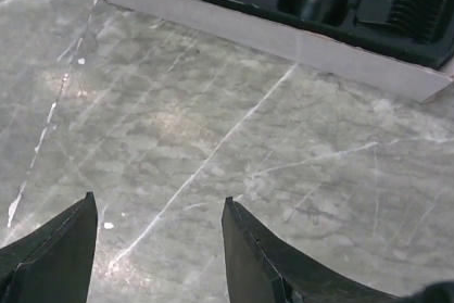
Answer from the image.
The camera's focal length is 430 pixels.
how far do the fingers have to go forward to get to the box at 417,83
13.8cm.
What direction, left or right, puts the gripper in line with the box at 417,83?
Right.
